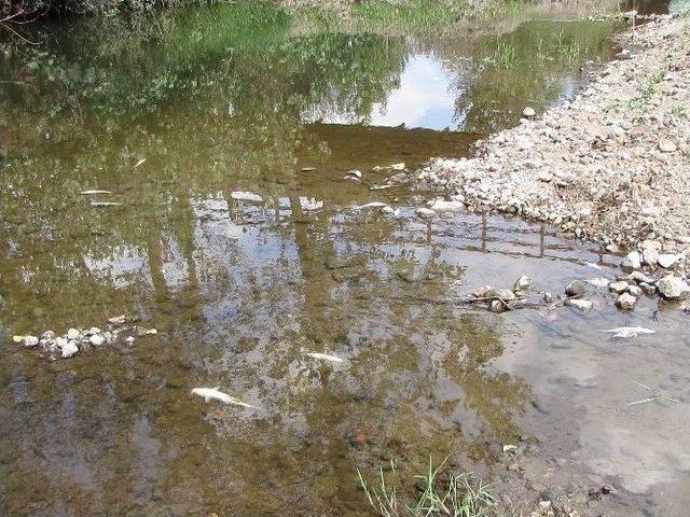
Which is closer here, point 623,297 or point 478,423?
point 478,423

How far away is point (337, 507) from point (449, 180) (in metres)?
5.66

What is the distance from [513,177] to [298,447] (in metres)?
5.23

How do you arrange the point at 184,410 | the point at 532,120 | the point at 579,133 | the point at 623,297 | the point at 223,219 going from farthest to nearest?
the point at 532,120 → the point at 579,133 → the point at 223,219 → the point at 623,297 → the point at 184,410

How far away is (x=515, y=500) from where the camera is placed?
153 inches

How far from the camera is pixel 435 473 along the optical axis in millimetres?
3955

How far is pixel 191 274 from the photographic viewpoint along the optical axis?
261 inches

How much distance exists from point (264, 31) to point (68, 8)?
9.94 metres

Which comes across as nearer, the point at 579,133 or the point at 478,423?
the point at 478,423

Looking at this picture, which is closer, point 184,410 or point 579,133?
point 184,410

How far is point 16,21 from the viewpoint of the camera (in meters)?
25.5

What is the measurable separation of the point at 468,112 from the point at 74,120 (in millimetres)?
7386

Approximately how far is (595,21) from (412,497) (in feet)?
83.1

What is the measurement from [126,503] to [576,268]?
4.61m

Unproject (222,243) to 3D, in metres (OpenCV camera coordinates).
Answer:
(-1.36, -0.16, 7.28)

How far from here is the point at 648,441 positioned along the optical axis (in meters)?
4.28

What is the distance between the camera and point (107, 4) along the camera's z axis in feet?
90.6

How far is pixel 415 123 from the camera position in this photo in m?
11.8

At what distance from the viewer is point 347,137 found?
11.0 meters

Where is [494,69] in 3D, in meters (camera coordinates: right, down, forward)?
(3.65, -4.62, 16.06)

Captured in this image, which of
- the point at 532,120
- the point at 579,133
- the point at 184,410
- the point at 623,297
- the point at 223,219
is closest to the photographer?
the point at 184,410

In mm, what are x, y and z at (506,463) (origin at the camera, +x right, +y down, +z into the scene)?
(1023, 1303, 4172)

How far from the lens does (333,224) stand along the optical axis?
7688mm
